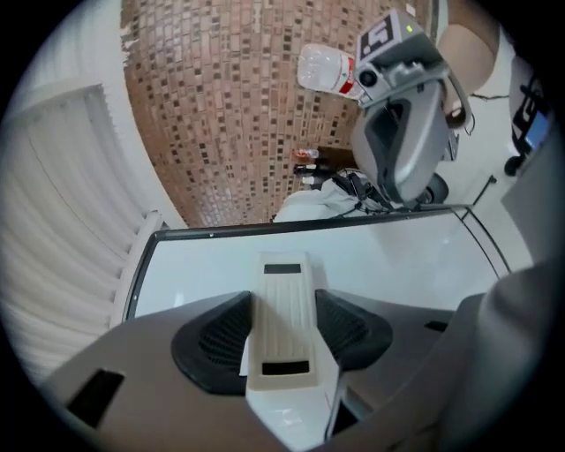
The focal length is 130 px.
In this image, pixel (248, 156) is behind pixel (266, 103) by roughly 11in.
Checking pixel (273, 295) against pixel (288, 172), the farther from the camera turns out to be pixel (288, 172).
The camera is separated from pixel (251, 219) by 64in.
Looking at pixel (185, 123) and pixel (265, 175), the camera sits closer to pixel (185, 123).
